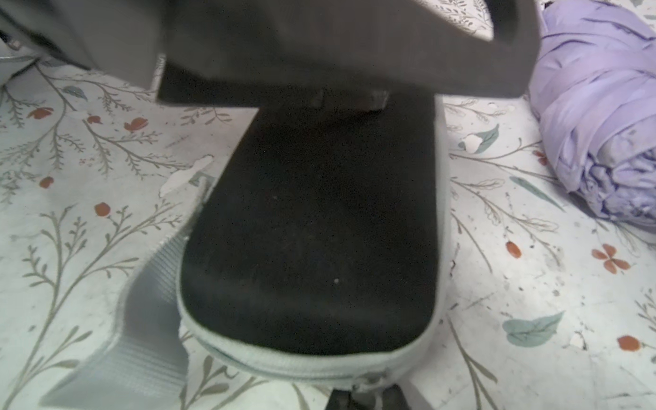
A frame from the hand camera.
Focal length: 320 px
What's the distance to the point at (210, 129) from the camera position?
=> Around 0.193 m.
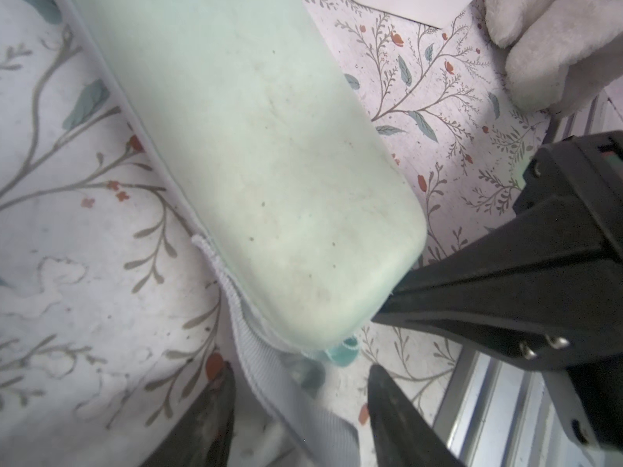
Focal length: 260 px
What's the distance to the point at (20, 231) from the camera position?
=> Around 0.080 m.
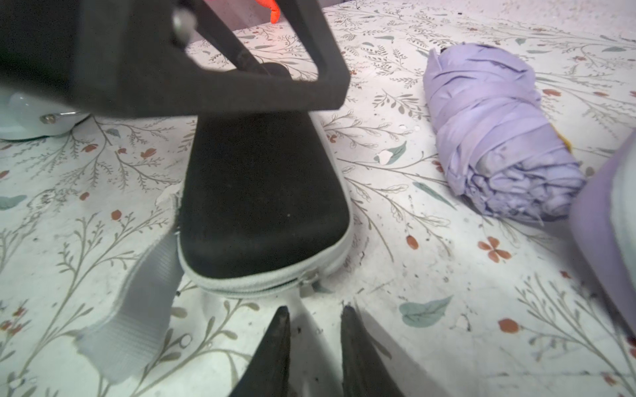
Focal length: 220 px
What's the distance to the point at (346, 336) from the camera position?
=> Around 0.079 m.
